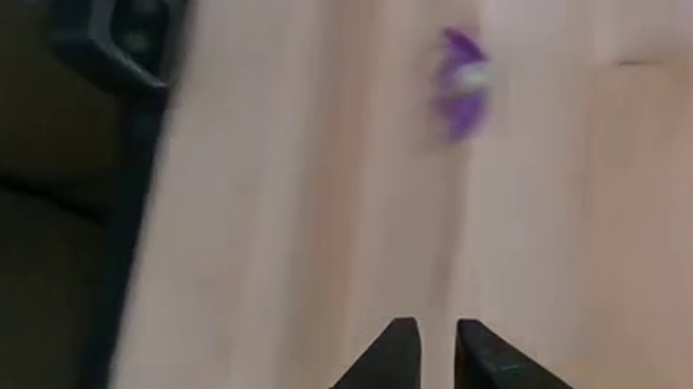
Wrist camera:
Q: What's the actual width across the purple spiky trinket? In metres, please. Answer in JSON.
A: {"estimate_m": 0.020}
